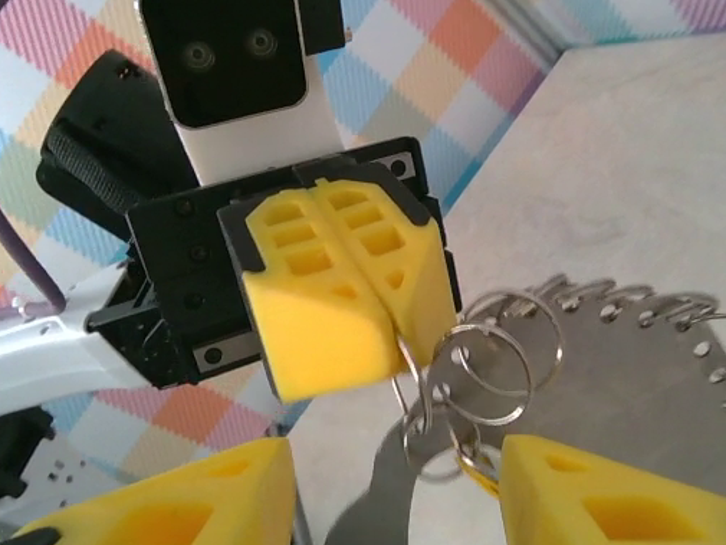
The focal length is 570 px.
How far off is pixel (52,496) from whoever took this picture (centimeters)? Tell me briefly. About 44.7 centimetres.
I need the actual distance from pixel (115,406) to pixel (588,476), not the on-screen one. (Unit: centimeters) Tell me briefly. It comes to 87.1 centimetres.
What distance separates pixel (466,0) from the camera (centimeters)? Tell me briefly. Roughly 79.9 centimetres.
Say whether pixel (588,476) is located less than 20 centimetres from the camera that shot this. True or false? True
What is the true 3D distance from pixel (541,492) to pixel (52,496) (centimeters)? Tell me briefly. About 47.9 centimetres.
